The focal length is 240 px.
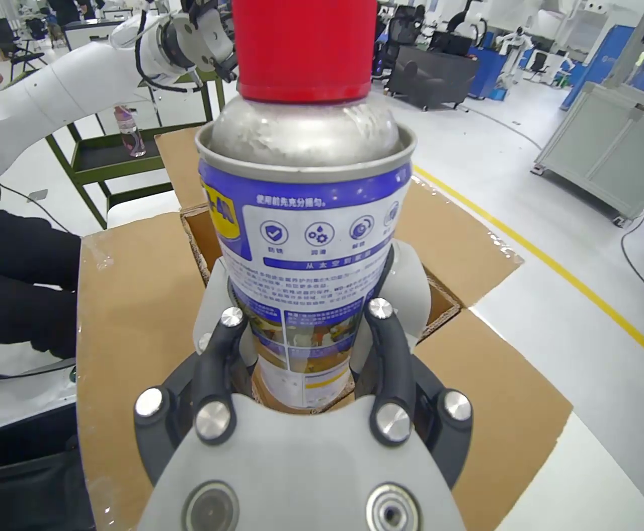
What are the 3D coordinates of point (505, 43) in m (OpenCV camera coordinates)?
(3.242, -3.584, 3.512)

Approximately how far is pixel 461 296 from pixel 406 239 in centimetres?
9.5

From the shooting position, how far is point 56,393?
50.6 cm

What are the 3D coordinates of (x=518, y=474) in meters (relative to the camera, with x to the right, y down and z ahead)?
(0.152, 0.157, 0.155)

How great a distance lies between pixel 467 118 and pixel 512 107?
1.593 m

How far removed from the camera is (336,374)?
0.115 meters

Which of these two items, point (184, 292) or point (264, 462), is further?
point (184, 292)

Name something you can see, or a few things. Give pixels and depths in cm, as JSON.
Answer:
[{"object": "can", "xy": [306, 240], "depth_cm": 6.5}, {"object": "box", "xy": [147, 301], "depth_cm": 23.6}]

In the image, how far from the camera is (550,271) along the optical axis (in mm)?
1385

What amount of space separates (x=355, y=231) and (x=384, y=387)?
4.4 cm

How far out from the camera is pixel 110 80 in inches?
14.71

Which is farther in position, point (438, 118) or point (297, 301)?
point (438, 118)

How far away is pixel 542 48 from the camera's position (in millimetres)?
3794

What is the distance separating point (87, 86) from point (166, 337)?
0.455m

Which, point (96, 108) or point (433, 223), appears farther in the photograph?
point (96, 108)

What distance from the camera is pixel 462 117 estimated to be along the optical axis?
3.153 meters

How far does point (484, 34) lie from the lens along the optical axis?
2874mm

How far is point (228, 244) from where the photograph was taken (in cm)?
7.5
